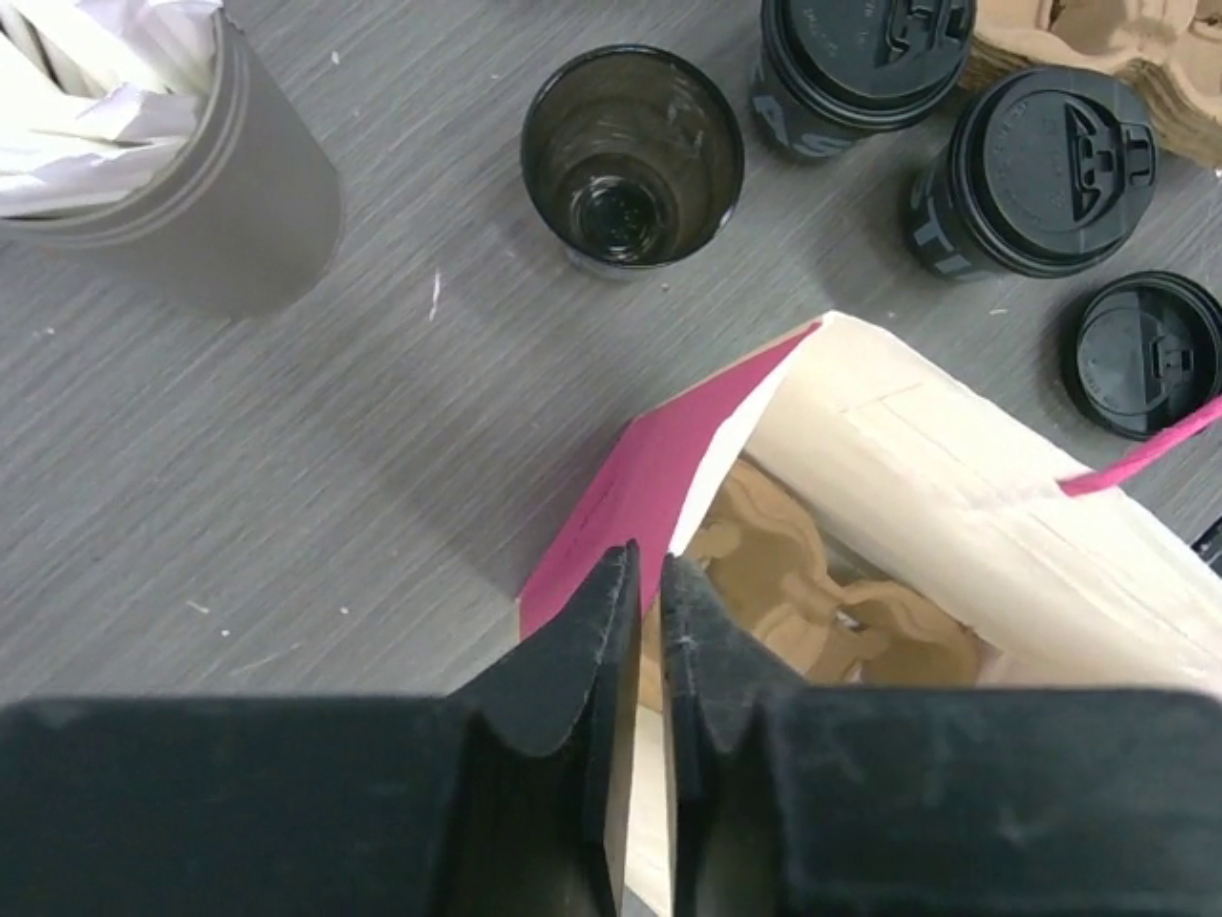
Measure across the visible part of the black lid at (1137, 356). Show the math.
Real size ≈ 9.6 cm
Endpoints: (1073, 400), (1217, 303)
Size in pixels = sqrt((1217 - 1073)^2 + (400 - 303)^2) = 174 px
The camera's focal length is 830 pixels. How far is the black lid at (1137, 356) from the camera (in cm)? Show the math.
Depth = focal length * real size / size in pixels = 830 * 9.6 / 174 = 45.8 cm
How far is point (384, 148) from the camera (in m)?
0.40
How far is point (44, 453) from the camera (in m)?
0.38
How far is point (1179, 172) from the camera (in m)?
0.46
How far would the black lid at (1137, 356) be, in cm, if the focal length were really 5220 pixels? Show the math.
Depth = focal length * real size / size in pixels = 5220 * 9.6 / 174 = 288.0 cm
